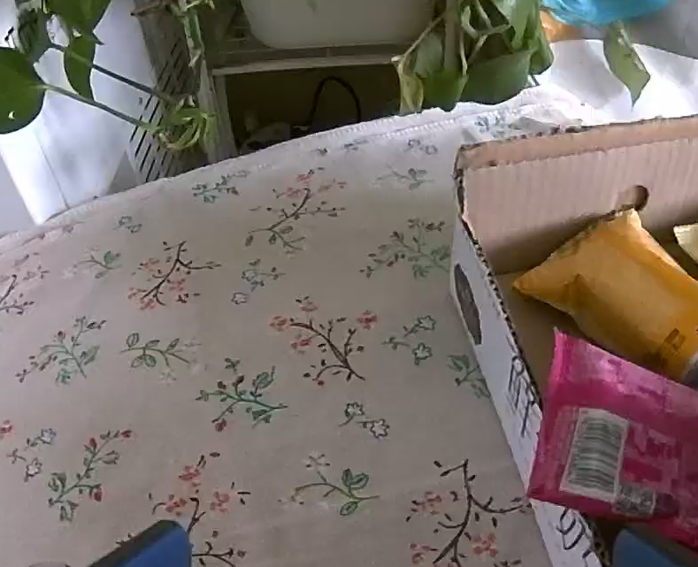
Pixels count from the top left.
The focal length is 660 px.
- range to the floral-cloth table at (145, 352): 33.2 centimetres
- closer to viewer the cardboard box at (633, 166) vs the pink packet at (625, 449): the pink packet
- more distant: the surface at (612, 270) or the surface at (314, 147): the surface at (314, 147)
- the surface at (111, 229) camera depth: 40.9 centimetres
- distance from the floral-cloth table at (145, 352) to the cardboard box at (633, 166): 26.0 centimetres
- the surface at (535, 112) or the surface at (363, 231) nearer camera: the surface at (363, 231)
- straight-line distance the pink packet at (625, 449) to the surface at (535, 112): 32.3 centimetres
